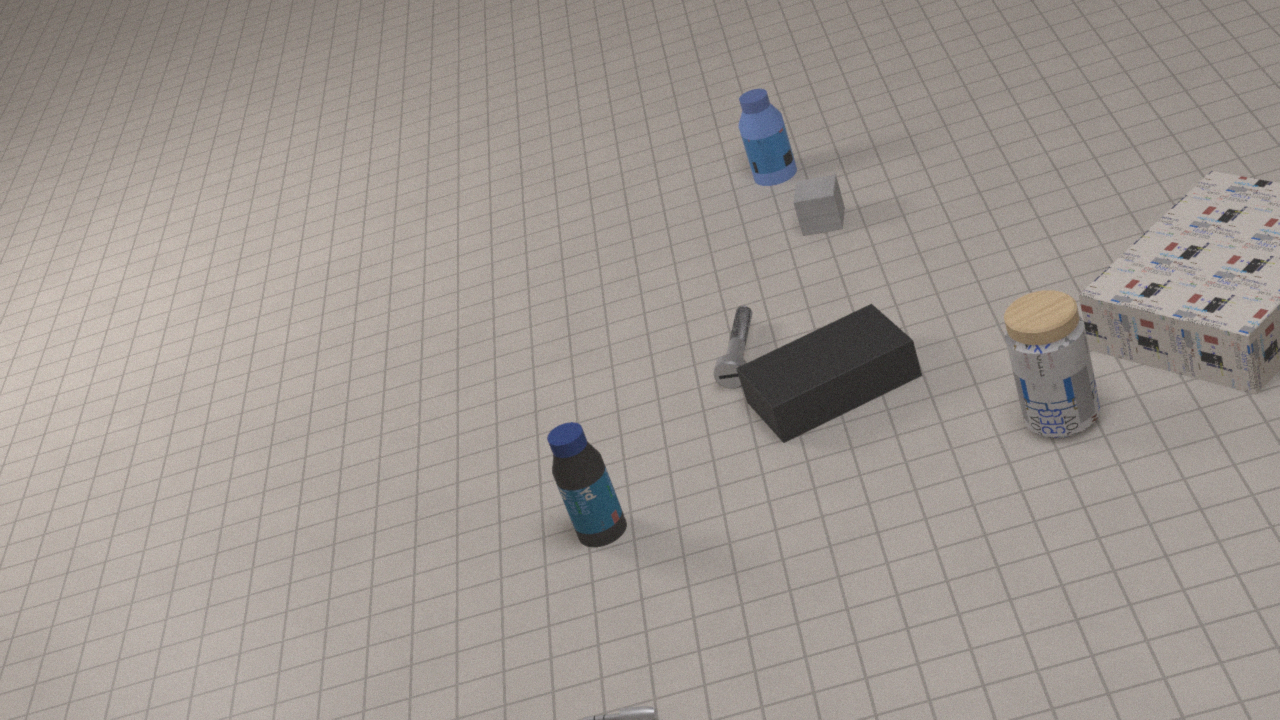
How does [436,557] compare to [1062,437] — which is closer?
[1062,437]

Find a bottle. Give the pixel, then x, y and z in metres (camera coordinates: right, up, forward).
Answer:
[765, 139], at (0.130, 0.228, 1.953)

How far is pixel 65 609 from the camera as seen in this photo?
5.635 ft

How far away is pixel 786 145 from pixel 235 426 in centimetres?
63.5

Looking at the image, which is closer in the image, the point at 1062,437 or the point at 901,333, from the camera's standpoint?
the point at 1062,437

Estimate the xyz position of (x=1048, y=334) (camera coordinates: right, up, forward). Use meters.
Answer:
(0.313, 0.020, 1.446)

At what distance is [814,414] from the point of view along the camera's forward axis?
1.604m

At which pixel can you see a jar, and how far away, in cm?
(1051, 364), 145.8 cm

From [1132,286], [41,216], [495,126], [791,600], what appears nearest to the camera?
[791,600]

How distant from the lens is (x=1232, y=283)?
150.8cm

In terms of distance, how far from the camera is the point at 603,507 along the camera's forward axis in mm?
1545

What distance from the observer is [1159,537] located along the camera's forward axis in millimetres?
1379

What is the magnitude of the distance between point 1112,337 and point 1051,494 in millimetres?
177

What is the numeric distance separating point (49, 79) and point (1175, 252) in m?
1.968

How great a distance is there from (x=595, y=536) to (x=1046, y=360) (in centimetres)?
39.2

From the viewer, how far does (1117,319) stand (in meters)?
1.541

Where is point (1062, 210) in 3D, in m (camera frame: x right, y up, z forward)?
(0.398, 0.141, 1.780)

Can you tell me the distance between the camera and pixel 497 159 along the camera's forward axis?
2.231m

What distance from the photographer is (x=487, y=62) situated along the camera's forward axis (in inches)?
97.77
